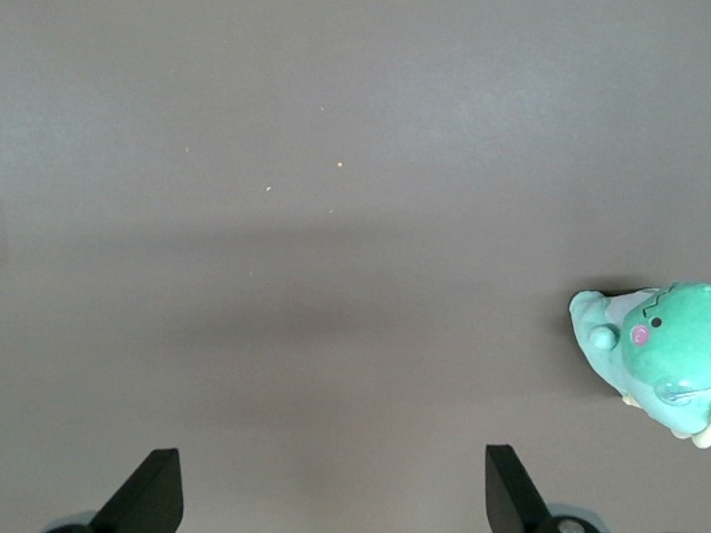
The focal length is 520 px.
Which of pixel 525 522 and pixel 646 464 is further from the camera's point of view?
pixel 646 464

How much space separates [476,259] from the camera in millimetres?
559

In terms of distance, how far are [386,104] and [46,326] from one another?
48.3cm

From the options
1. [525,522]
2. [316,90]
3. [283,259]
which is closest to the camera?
[525,522]

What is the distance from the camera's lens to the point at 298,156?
1.826 feet

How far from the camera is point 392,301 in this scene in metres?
0.579

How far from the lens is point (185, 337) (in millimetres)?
614

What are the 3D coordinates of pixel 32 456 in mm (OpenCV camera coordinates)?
(-417, 245, 672)

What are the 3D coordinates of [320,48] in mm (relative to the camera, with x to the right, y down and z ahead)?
(-36, -224, 531)

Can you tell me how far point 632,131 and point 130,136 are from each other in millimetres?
532

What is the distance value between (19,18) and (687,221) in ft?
2.424

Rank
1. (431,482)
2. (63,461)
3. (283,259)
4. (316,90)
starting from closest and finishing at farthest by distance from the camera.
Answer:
(316,90) → (283,259) → (431,482) → (63,461)

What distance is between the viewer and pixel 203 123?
1.835ft

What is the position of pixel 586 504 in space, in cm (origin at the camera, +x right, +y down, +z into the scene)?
(27.6, 28.5, 60.7)

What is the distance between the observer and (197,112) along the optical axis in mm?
558

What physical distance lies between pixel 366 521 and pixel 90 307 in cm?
42.7

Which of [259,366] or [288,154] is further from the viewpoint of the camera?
[259,366]

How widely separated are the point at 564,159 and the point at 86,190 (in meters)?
0.525

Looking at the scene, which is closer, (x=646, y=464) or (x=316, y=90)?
(x=316, y=90)

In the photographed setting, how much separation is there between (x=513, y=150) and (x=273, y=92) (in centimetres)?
25.8

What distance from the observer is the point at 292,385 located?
613 millimetres

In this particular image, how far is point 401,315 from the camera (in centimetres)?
58.1

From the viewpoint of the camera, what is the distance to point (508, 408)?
59.1cm
